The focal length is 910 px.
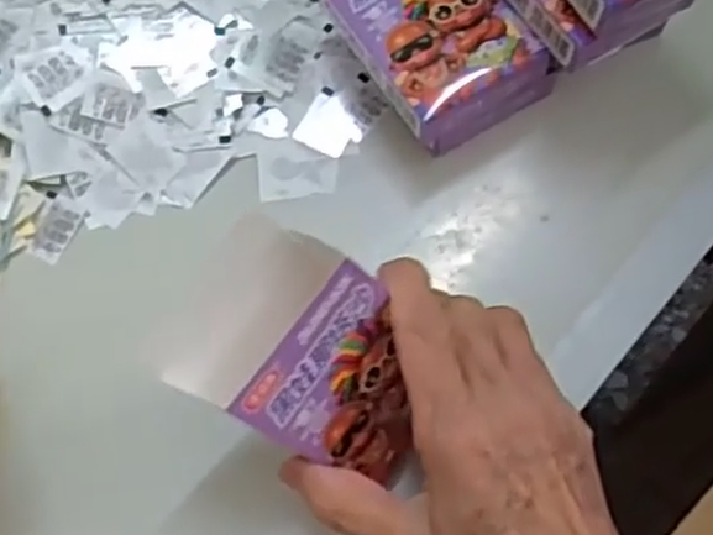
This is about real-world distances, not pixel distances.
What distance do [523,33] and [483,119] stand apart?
4.2cm

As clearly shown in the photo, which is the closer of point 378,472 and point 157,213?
point 378,472

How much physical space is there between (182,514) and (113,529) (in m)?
0.029

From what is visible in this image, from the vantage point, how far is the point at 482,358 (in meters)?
0.323

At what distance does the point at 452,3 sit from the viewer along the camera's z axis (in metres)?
0.406

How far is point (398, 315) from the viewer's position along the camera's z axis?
320mm

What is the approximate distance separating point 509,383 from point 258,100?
19.7 centimetres

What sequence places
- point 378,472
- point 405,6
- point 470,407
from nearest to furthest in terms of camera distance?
1. point 470,407
2. point 378,472
3. point 405,6

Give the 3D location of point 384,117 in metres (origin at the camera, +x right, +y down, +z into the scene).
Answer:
(0.013, -0.073, 0.439)

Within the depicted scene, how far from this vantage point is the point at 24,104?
1.384ft

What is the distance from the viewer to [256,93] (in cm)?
43.4

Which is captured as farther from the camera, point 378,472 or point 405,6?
point 405,6

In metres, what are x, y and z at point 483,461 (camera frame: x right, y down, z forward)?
(0.040, 0.062, 0.297)

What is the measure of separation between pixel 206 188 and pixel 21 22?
12.2 cm

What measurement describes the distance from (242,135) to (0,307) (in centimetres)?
13.7

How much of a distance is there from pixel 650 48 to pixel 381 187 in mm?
149

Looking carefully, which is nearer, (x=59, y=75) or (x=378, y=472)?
(x=378, y=472)

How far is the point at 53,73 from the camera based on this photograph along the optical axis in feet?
1.392

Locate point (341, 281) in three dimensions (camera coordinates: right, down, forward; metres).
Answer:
(-0.005, 0.004, 0.310)

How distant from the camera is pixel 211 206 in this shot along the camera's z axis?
42.7 cm

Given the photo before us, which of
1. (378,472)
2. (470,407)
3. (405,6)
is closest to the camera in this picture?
(470,407)

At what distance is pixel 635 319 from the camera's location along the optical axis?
0.404m

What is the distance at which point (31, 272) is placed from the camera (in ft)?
1.372
